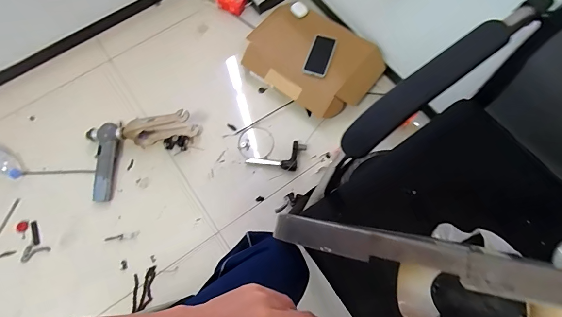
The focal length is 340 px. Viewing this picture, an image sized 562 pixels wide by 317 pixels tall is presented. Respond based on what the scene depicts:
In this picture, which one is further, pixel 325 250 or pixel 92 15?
pixel 92 15

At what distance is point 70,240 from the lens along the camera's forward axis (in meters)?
1.033

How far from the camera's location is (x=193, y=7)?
1.339 meters

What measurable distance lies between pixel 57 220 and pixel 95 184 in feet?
0.540

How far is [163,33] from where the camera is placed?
51.55 inches

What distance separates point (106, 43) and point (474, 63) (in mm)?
1247

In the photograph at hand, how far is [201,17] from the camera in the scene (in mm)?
1329

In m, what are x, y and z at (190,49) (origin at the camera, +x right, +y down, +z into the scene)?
(-0.361, -0.431, 1.332)

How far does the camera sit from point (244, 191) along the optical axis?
3.533ft

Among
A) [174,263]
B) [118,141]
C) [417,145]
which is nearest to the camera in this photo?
[417,145]

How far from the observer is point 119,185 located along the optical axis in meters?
1.076

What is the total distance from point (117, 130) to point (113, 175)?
0.146m

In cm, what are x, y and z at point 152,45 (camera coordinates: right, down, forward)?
(-50.0, -43.7, 130.1)

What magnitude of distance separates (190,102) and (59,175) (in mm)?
565

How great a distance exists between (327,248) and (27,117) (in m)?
1.279

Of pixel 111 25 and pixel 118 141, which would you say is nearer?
pixel 118 141

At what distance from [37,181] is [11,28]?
0.538m

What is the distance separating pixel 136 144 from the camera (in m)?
1.072

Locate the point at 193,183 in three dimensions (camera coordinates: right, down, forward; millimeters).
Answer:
(-287, 82, 1098)

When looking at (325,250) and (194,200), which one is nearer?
(325,250)

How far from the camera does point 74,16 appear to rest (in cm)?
119.3

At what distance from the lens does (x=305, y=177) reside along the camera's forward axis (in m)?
1.096

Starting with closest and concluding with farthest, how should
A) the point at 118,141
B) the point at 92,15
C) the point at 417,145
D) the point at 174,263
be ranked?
the point at 417,145 < the point at 174,263 < the point at 118,141 < the point at 92,15
